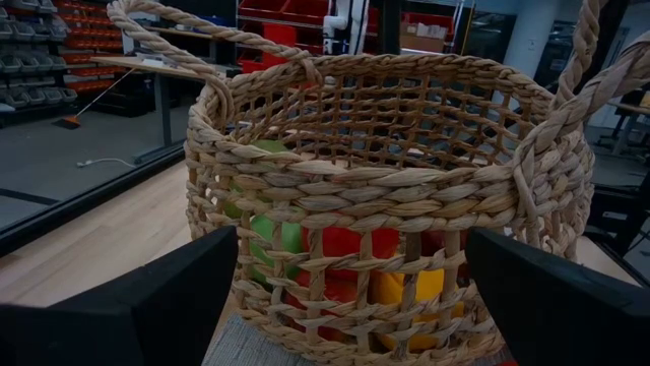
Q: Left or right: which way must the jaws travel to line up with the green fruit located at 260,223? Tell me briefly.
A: Should be left.
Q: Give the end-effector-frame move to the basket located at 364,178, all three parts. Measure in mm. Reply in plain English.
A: 6 mm to the right, 7 mm up and 46 mm forward in the hand's frame.
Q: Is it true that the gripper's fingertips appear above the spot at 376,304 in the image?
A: Yes.
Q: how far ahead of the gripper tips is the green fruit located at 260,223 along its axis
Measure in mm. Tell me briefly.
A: About 72 mm, forward only.
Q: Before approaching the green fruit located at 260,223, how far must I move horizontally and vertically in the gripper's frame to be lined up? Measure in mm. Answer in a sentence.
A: To center the green fruit located at 260,223 on the tool axis, the gripper moves 49 mm to the left and 28 mm down.
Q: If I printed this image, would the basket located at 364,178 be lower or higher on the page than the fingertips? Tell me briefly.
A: In the image, the basket located at 364,178 appears higher than the fingertips.
